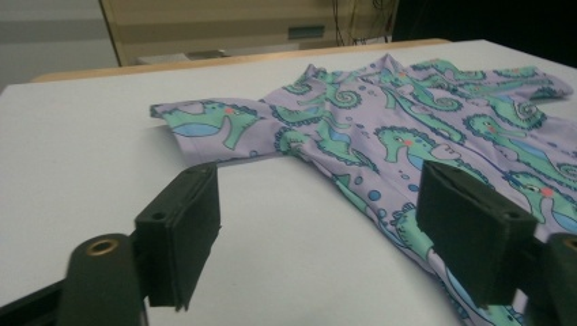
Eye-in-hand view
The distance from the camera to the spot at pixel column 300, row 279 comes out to 16.2 cm.
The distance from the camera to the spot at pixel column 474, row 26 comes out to 114.4 cm.
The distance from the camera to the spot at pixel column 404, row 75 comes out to 40.3 cm.
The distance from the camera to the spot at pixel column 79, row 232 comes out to 17.8 cm.
